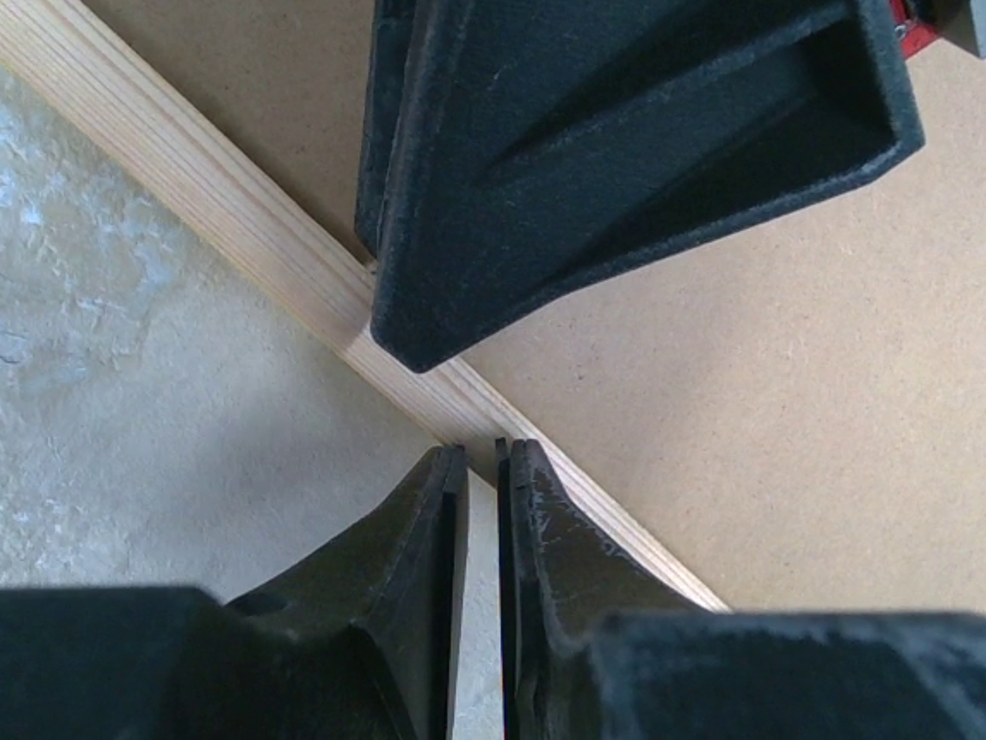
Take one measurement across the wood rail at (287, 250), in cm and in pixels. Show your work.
Physical size ~ 1.5 cm
Endpoints: (258, 285), (314, 220)
Size in the image = sqrt((314 - 258)**2 + (285 - 220)**2) = 86 px
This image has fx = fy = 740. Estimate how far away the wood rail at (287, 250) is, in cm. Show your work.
Distance from the camera = focal length * physical size / size in the image = 740 * 1.5 / 86 = 12.9 cm
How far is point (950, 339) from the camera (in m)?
0.220
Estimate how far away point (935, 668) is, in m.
0.031
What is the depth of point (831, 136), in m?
0.092
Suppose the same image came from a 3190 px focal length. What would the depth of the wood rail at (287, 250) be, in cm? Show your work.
Distance from the camera = focal length * physical size / size in the image = 3190 * 1.5 / 86 = 55.6 cm
